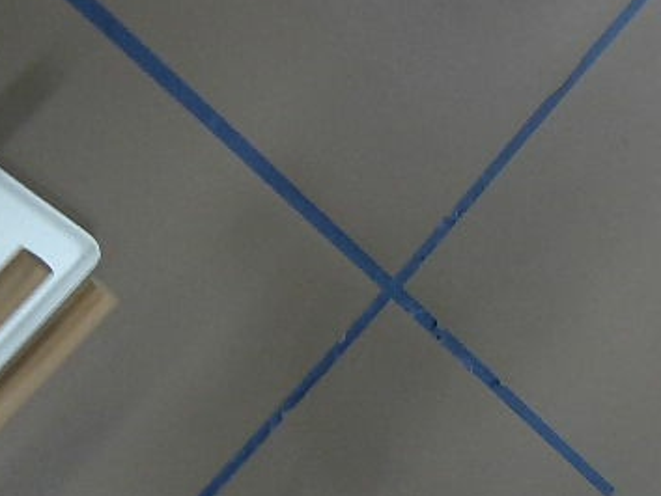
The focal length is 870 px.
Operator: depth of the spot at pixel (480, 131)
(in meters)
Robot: 0.543 m
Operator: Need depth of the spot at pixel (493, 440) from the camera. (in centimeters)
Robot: 64.7 cm
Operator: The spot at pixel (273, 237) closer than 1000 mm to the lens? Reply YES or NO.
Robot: YES
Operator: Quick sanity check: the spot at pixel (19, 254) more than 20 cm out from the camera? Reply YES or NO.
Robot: YES
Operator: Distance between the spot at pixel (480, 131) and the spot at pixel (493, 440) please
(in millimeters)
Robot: 240 mm
